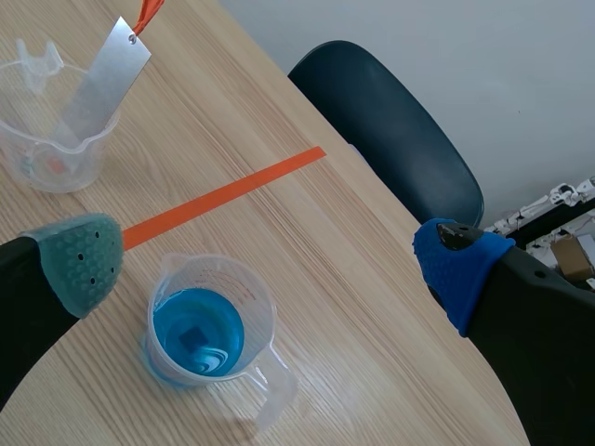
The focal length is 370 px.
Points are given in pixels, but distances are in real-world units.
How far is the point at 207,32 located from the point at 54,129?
33.1cm

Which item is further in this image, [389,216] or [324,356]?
[389,216]

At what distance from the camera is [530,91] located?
1292mm

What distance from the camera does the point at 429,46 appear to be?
48.29 inches

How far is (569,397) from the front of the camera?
0.217ft

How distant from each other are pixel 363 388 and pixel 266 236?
0.198 m

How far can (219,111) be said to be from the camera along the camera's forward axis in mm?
498

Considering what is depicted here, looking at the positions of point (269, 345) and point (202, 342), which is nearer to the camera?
point (269, 345)

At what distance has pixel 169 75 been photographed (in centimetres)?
48.8

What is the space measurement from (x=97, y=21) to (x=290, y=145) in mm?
303

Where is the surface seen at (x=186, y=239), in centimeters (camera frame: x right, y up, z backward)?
(-12.1, -1.9, -37.7)

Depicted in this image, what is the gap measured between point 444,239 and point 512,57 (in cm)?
141.1

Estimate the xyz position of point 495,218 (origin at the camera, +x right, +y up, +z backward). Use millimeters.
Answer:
(974, 12, -1835)

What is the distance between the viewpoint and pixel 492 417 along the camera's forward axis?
45.3cm

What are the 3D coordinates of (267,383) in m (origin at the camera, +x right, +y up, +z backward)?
(-0.034, -0.153, -0.341)

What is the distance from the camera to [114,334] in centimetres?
30.0

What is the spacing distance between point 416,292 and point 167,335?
334 millimetres

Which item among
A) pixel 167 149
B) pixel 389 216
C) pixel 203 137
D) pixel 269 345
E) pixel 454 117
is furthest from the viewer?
pixel 454 117

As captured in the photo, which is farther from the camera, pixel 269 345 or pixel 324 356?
pixel 324 356

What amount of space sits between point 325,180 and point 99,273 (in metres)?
0.449

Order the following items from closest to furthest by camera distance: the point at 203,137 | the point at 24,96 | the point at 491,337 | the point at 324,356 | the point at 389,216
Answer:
the point at 491,337 → the point at 24,96 → the point at 324,356 → the point at 203,137 → the point at 389,216

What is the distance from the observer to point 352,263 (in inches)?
18.61

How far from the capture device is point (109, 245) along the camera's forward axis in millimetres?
101
